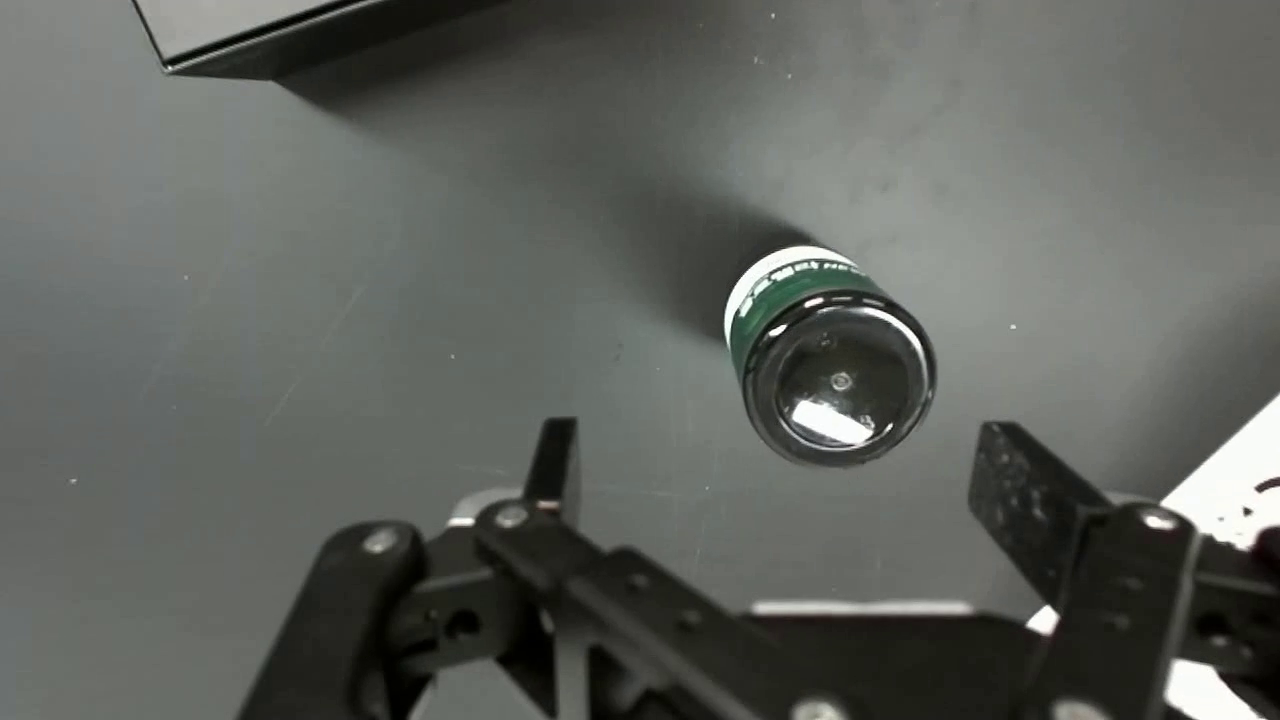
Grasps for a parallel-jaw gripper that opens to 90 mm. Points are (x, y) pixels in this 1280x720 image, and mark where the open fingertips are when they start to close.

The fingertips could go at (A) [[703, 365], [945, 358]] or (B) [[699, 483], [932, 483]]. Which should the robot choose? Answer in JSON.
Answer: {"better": "A", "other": "misses"}

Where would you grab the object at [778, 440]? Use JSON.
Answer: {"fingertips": [[721, 417], [929, 291]]}

